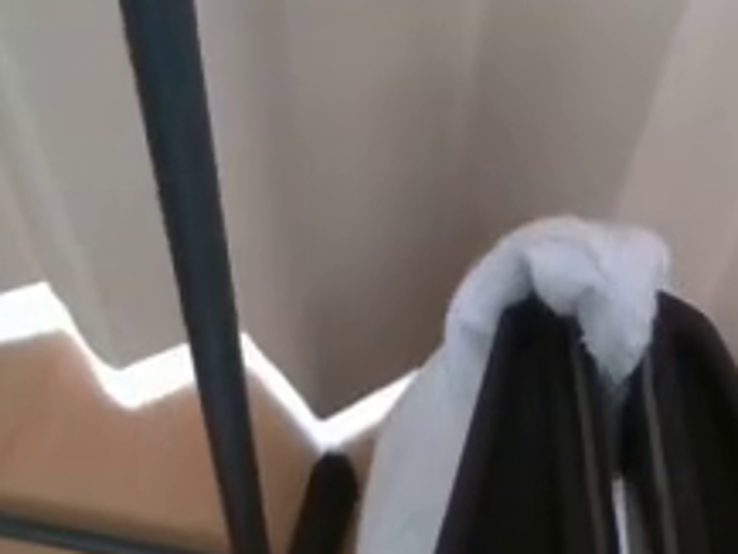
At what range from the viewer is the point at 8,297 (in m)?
1.085

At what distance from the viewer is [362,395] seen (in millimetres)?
1018

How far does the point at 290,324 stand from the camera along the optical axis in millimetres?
943

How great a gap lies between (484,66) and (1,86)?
32.2 centimetres

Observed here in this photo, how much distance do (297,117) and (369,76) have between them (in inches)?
2.34

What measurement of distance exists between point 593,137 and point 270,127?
0.222 m

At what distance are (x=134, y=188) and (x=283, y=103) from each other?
0.188m

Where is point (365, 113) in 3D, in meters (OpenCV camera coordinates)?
(0.001, -0.109, 0.765)

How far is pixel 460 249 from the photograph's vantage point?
0.875m

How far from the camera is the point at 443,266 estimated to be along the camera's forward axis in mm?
896

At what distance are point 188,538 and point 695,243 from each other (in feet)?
1.571

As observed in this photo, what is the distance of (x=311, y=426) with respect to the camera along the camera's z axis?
39.45 inches

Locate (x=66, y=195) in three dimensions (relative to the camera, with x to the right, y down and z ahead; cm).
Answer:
(-22.2, -5.9, 87.1)

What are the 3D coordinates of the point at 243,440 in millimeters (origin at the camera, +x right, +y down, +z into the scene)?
(-61, 83, 561)

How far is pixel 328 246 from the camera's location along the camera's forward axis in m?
0.865

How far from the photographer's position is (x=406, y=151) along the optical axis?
31.23 inches

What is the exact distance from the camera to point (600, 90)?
0.720 metres
